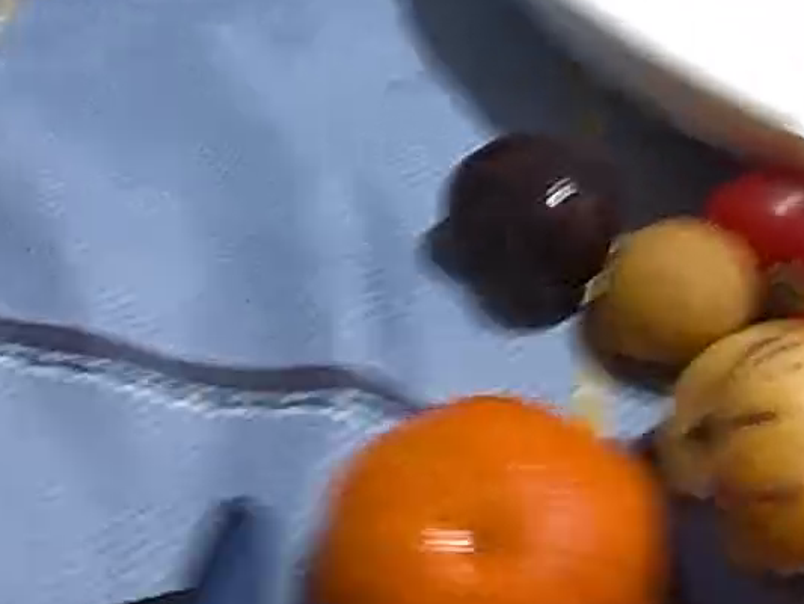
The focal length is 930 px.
Q: Would the pale yellow fruit at (679, 283) be in the half of this photo touching the neighbouring image if the neighbour went on the left?
A: no
Q: If someone pokes the left side of the pale yellow fruit at (679, 283) from the camera's perspective, does it slide closer or farther with respect to the dark purple fruit at (528, 228)?
A: farther
